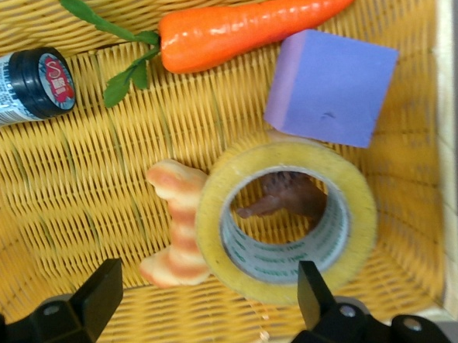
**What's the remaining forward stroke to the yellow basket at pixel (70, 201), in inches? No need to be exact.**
4 in

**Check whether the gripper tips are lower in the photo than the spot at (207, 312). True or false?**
false

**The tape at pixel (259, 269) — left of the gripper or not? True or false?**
false

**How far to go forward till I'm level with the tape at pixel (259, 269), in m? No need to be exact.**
0.04 m

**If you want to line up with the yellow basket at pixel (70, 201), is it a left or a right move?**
left

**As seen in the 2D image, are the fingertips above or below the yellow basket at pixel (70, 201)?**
below

